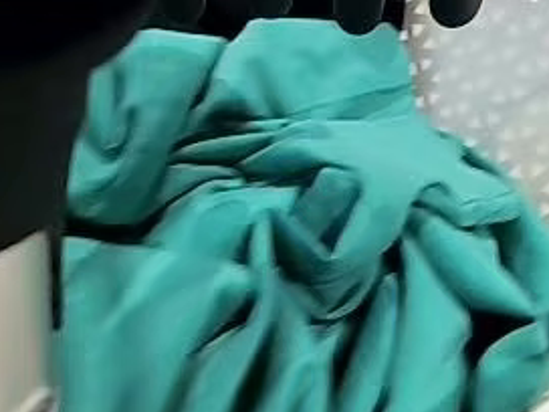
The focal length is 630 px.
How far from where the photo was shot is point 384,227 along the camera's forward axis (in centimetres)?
21.0

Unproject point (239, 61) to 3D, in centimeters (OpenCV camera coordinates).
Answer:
(-1.3, -5.4, 23.3)

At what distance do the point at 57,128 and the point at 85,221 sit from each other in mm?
154

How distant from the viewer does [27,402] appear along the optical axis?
86 millimetres

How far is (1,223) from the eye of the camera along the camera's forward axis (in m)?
0.068

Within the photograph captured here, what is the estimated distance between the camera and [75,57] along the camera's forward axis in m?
0.062

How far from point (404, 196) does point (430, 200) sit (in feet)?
0.041

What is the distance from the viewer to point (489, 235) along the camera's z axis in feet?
0.756

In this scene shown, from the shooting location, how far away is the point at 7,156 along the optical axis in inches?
2.49

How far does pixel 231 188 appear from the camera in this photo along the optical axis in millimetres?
214

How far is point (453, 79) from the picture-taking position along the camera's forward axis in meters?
0.328

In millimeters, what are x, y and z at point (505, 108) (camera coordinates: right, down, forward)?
(114, -49, 305)

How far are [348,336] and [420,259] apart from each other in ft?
0.123

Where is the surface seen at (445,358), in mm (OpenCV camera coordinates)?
(53, 47, 199)

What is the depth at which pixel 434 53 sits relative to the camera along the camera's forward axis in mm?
336
